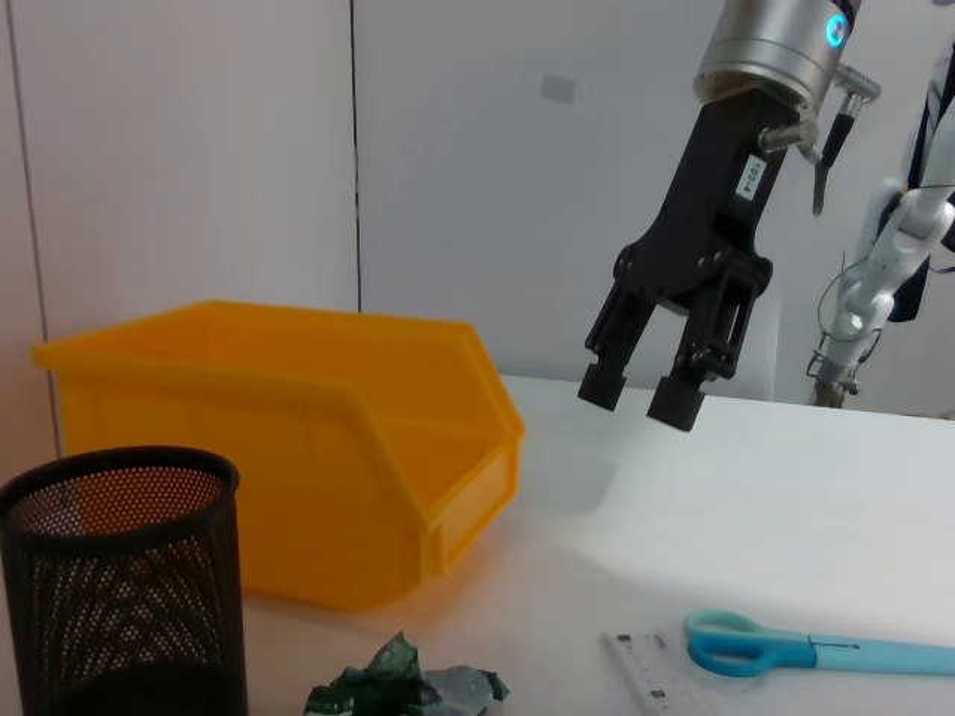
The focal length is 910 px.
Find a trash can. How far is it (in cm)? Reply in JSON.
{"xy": [121, 537], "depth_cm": 29.3}
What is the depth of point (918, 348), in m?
2.293
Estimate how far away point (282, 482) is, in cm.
42.6
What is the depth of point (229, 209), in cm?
69.1
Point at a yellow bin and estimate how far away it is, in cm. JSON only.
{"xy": [369, 431], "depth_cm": 39.6}
